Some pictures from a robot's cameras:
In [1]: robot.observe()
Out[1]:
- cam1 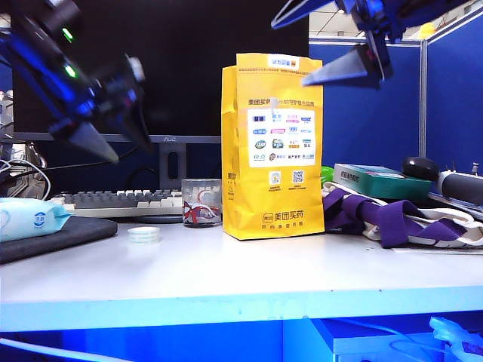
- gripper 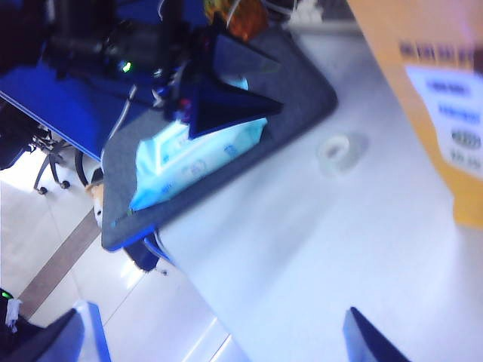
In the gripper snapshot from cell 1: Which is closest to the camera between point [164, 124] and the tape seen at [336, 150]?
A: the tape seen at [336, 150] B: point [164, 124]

A

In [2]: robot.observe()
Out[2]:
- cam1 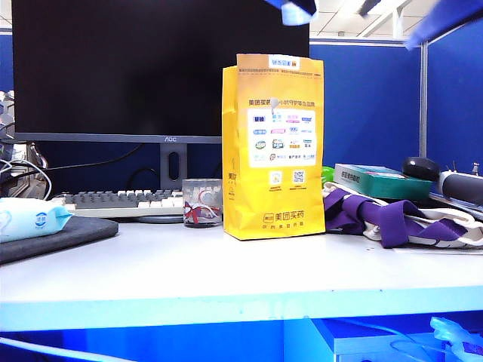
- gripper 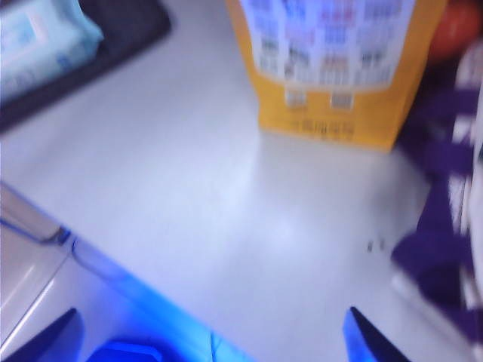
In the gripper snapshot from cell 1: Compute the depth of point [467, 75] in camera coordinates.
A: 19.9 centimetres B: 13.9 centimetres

B

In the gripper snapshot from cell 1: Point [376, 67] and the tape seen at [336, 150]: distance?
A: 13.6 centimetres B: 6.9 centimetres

A

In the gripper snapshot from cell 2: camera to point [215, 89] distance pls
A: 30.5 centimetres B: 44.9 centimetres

B

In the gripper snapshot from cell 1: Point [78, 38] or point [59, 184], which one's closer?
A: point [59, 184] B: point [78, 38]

B

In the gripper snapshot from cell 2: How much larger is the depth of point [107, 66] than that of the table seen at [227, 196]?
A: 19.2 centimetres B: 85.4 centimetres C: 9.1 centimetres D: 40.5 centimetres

C

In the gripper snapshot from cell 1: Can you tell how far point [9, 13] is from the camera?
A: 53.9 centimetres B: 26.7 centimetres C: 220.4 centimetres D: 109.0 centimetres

B

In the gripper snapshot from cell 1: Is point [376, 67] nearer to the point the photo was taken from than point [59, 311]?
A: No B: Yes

B

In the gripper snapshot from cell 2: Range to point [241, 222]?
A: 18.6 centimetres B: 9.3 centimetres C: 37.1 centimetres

C

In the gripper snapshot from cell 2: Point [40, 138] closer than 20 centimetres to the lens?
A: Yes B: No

B

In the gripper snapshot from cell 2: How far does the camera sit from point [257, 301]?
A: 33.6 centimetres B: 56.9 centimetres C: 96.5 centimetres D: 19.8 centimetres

A

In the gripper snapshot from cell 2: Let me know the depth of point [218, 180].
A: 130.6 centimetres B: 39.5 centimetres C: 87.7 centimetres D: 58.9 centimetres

B

